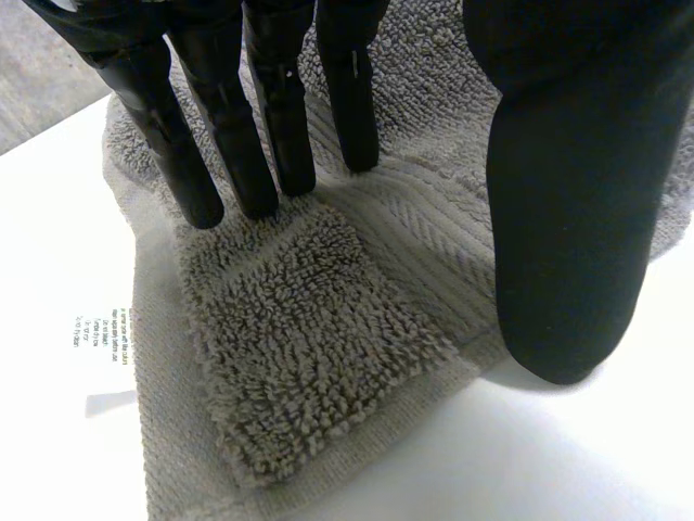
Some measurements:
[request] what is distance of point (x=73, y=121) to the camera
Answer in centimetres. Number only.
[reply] 60.9
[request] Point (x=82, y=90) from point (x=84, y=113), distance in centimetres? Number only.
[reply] 4.1
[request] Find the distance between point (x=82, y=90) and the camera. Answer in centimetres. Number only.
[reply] 63.3
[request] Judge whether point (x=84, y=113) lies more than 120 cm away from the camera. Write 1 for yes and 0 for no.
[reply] 0
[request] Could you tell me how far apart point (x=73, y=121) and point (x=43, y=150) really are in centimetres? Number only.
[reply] 7.7
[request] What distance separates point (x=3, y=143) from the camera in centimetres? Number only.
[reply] 57.5
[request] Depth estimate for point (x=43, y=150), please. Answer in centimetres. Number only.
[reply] 55.6
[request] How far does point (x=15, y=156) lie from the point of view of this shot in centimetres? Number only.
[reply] 55.8
